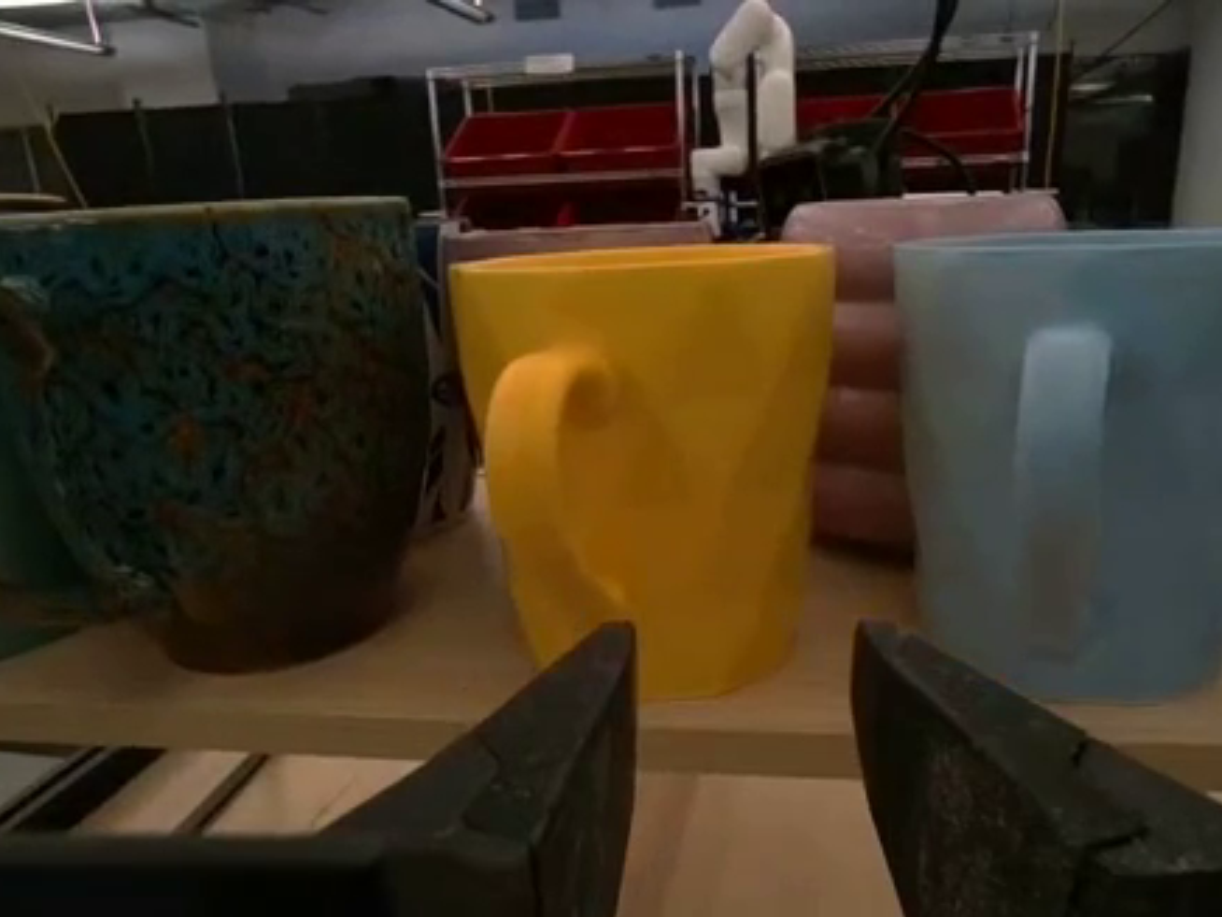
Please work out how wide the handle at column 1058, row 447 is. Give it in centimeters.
About 1.4 cm.

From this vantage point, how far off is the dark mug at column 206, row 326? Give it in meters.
I'd estimate 0.193 m.

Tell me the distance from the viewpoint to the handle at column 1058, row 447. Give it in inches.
The camera is 6.2 in from the handle at column 1058, row 447.

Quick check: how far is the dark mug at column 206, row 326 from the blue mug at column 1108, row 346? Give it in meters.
Just about 0.181 m.

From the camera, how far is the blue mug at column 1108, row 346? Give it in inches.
6.4 in from the camera.

